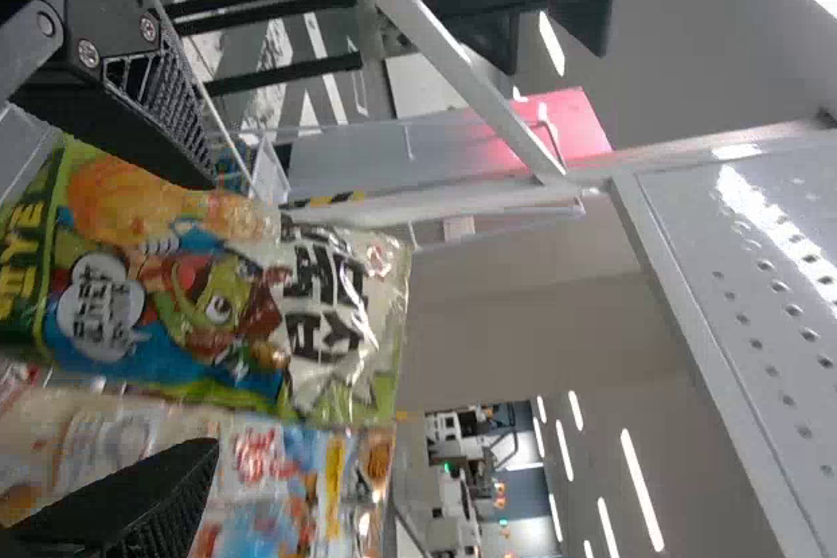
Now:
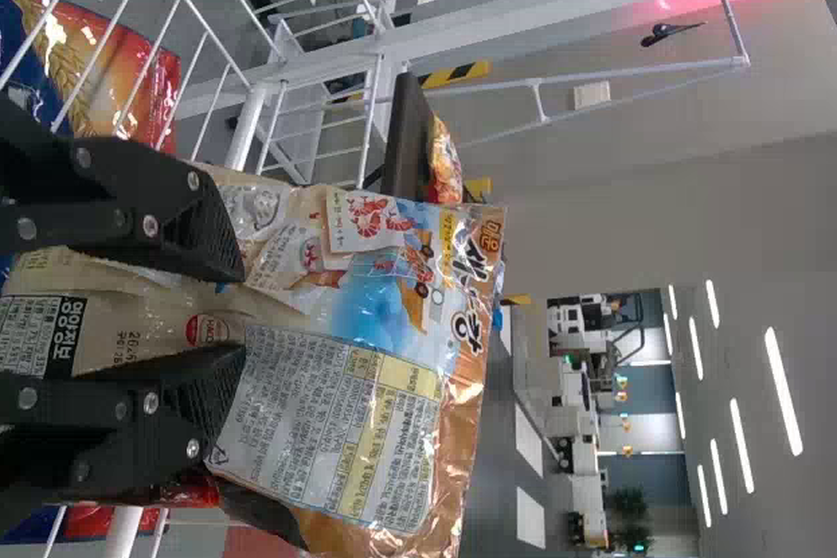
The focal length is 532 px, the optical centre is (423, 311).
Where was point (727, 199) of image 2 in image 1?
[578, 321]
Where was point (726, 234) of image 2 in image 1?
[580, 351]
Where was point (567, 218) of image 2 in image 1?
[441, 337]
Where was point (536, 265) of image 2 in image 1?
[413, 381]
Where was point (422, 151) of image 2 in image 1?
hidden
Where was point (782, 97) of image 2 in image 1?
[613, 238]
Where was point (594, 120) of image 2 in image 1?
[462, 249]
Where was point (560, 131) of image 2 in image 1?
[435, 257]
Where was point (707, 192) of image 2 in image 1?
[561, 315]
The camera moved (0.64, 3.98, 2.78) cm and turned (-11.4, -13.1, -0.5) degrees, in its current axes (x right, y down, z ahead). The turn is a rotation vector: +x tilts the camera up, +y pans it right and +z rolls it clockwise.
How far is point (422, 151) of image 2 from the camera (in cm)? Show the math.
Match in image 1: hidden, so can't triangulate
Depth ≈ 127.1 cm
